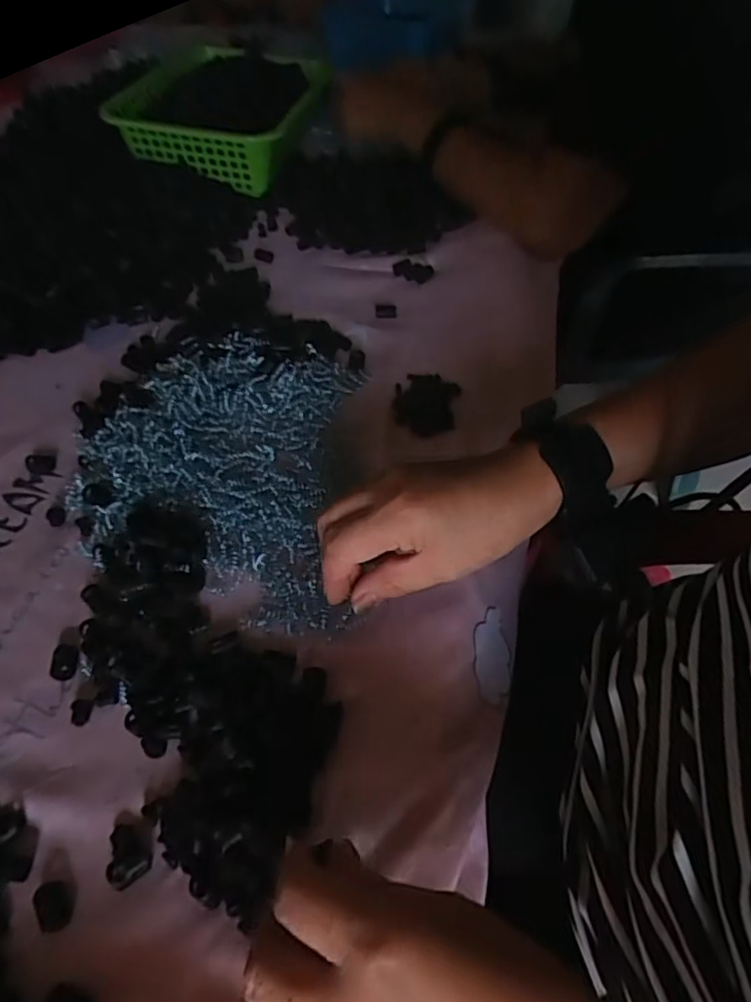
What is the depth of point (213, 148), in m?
0.75
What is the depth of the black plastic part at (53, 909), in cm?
29.5
